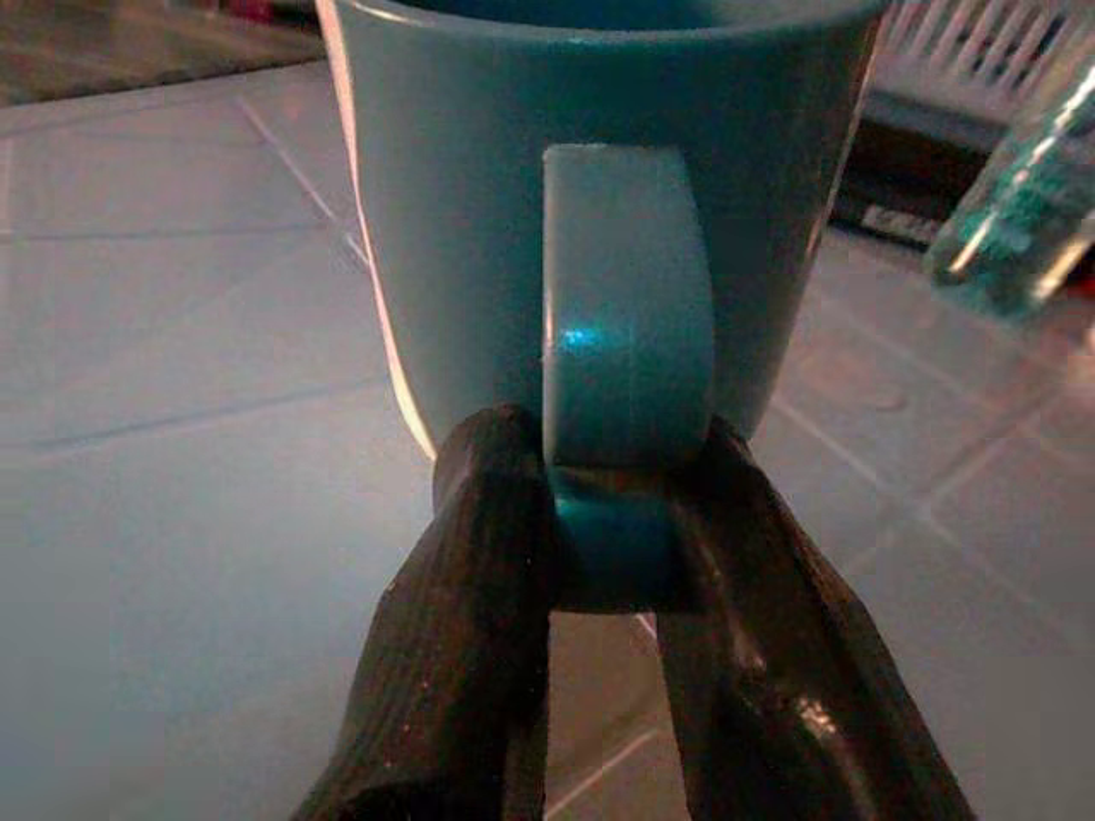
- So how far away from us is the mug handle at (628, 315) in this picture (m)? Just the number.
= 0.062
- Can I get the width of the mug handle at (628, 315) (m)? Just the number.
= 0.015
